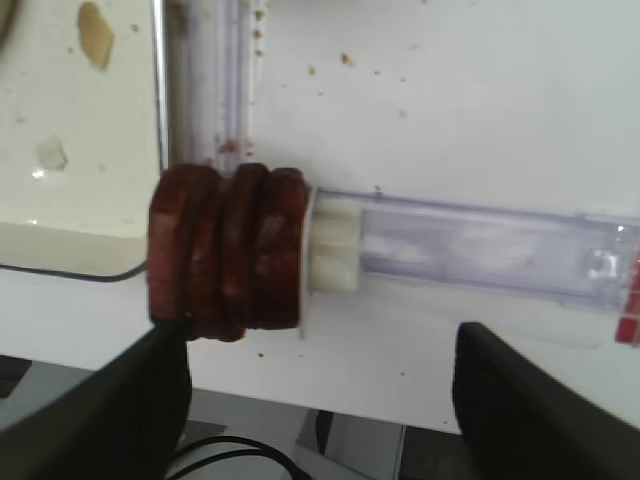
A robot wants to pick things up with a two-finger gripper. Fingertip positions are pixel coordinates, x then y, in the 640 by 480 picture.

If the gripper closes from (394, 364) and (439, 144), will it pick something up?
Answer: No

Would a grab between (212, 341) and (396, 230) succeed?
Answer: Yes

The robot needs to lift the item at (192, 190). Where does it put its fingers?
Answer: [[264, 124], [270, 350]]

